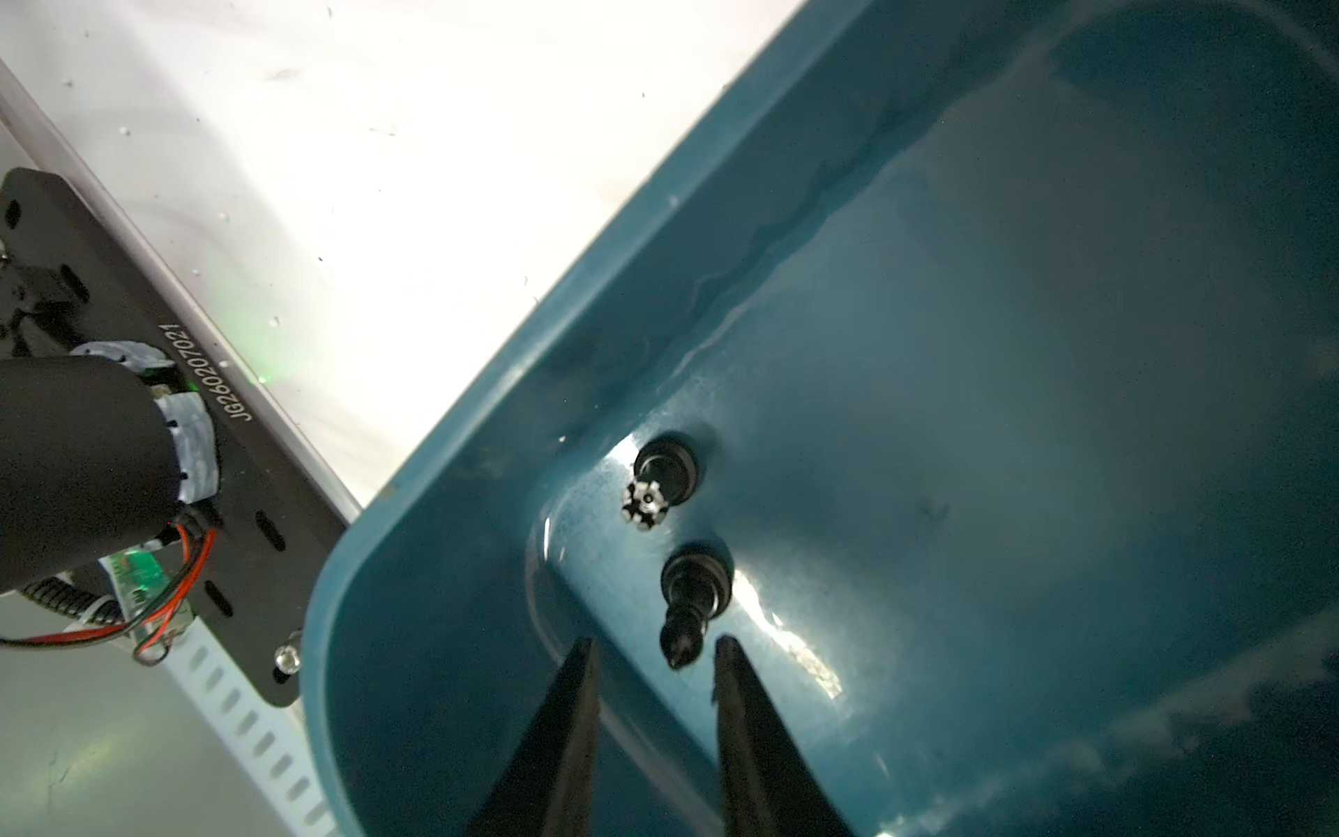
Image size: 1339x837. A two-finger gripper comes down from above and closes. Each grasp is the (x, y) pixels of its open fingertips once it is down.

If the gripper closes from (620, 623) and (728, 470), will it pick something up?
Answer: No

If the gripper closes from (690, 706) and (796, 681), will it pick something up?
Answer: No

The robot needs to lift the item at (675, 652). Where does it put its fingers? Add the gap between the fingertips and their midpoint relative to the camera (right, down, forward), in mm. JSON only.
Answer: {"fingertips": [[623, 564], [773, 603]], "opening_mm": 41, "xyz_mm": [12, 47, 126]}

